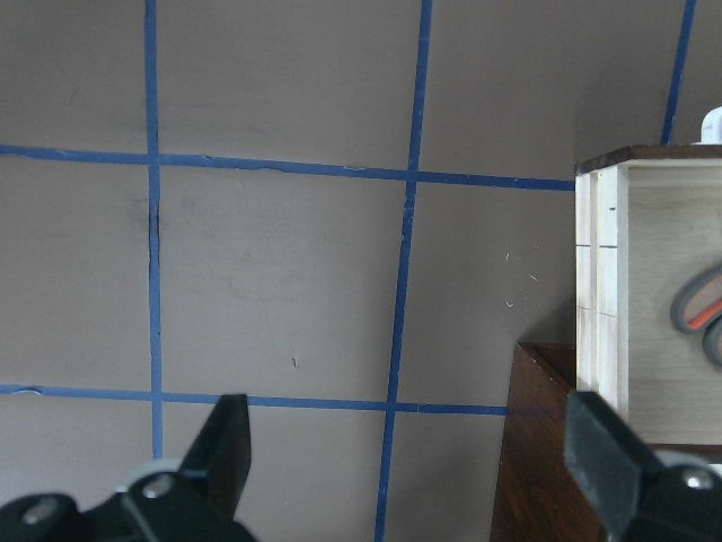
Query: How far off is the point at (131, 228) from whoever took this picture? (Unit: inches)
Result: ~19.3in.
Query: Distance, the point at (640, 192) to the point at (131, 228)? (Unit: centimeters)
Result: ~44.0cm.
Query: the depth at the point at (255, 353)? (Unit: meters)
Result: ~0.524m.
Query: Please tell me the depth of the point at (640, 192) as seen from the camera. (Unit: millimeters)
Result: ~410mm.
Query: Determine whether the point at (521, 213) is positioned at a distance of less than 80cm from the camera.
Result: Yes.
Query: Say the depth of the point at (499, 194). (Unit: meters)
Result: ~0.502m.
